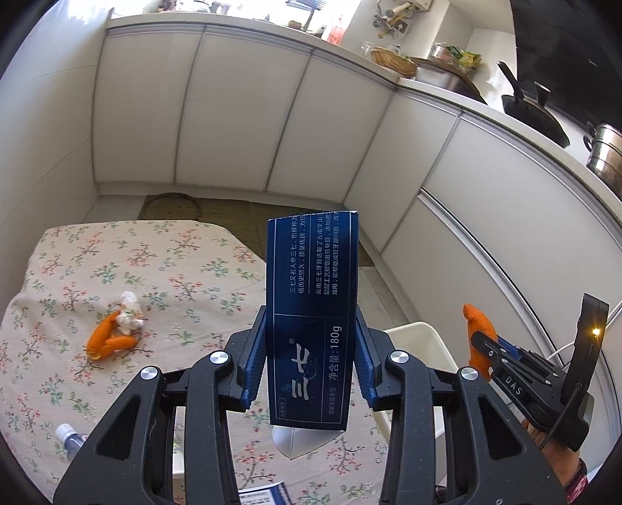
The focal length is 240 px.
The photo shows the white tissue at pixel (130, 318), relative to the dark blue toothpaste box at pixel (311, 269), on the left.
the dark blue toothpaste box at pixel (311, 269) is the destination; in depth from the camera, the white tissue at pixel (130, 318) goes closer
